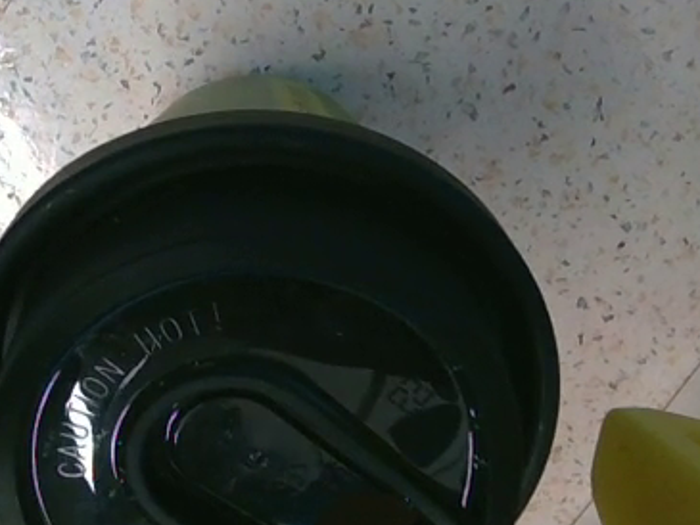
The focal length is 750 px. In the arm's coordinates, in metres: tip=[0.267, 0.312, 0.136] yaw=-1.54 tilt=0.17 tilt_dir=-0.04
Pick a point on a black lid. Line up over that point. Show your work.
Black lid: pixel (256, 380)
Going straight down, the gripper lands at: (266, 425)
Gap right in the picture ≈ -0.001 m
Gap up in the picture ≈ 0.008 m
Picture right, in the arm's axes = (cos(yaw), sin(yaw)) = (cos(-1.54), sin(-1.54)) = (0.031, -1.000)
Picture up, in the arm's axes = (-sin(yaw), cos(yaw)) = (1.000, 0.031)
Move = gap right * picture right + gap up * picture up = -0.001 * (0.031, -1.000) + 0.008 * (1.000, 0.031) = (0.008, 0.001) m
Target = tip + move = (0.267, 0.312) + (0.008, 0.001) = (0.275, 0.313) m
Distance to move = sqrt(0.008^2 + 0.001^2) = 0.008 m
Lined up before the move (within 0.02 m)? 0.008 < 0.02, so yes
